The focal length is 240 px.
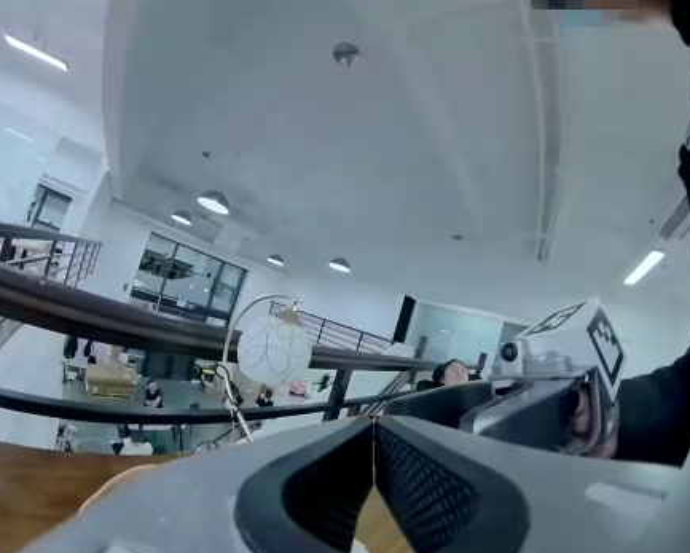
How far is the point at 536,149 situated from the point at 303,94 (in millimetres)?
2993

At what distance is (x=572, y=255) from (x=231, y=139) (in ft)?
22.20

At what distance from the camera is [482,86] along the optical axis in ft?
6.29

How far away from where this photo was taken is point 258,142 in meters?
4.01

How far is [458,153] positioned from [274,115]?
2693 millimetres

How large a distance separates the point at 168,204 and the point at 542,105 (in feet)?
26.19

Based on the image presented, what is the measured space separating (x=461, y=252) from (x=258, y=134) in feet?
15.79

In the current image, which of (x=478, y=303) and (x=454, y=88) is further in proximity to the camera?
(x=478, y=303)

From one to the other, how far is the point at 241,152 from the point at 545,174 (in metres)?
5.02

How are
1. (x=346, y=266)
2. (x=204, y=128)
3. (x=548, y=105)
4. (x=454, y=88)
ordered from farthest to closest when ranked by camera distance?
(x=346, y=266), (x=204, y=128), (x=454, y=88), (x=548, y=105)

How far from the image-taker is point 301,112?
3149 mm

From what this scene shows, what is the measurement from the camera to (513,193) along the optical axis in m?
3.13

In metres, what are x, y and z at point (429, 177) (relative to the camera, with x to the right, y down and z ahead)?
(1.314, -1.617, 3.623)

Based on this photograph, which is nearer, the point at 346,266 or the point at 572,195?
the point at 572,195

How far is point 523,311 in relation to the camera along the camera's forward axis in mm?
4314

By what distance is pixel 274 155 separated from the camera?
14.010 ft

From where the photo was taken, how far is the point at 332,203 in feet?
17.75

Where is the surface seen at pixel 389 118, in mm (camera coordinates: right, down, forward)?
(518, -2042, 2820)

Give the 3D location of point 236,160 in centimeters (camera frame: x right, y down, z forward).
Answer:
(-222.9, -238.0, 464.1)

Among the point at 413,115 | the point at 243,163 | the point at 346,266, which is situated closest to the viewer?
the point at 413,115

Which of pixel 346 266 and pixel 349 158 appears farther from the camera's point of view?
pixel 346 266

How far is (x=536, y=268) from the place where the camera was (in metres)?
4.25

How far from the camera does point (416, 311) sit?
696.3 centimetres
